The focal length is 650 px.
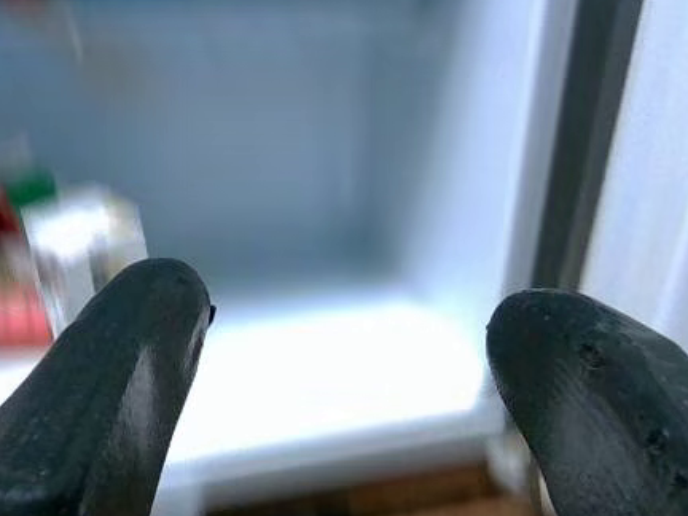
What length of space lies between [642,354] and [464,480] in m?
0.313

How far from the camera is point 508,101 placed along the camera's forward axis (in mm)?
291

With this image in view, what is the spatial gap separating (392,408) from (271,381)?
0.234 ft

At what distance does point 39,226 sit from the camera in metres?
0.316

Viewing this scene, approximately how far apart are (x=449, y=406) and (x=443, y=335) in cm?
4.5

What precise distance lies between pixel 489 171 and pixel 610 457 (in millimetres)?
252

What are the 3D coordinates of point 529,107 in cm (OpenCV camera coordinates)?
(8.1, -6.6, 28.8)

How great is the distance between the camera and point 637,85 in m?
0.224

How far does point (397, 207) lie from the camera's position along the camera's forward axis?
0.431 m

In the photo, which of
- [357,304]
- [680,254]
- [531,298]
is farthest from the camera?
[357,304]

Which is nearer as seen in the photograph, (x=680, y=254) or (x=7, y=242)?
(x=680, y=254)

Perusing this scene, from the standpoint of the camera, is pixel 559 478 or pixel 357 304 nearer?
pixel 559 478

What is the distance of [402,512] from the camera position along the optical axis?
1.147 ft

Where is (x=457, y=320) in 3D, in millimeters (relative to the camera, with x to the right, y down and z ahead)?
(63, 35, 365)

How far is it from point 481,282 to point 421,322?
86 millimetres

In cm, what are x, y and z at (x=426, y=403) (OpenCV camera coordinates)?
(4.5, 8.0, 35.9)

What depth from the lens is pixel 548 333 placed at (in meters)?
0.086

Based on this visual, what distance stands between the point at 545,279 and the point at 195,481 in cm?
20.0

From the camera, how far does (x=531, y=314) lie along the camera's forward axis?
0.300ft

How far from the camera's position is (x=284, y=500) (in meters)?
0.347

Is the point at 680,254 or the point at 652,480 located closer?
the point at 652,480

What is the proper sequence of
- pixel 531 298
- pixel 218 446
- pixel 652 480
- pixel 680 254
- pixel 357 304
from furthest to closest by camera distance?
pixel 357 304, pixel 218 446, pixel 680 254, pixel 531 298, pixel 652 480

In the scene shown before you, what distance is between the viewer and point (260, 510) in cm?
34.0
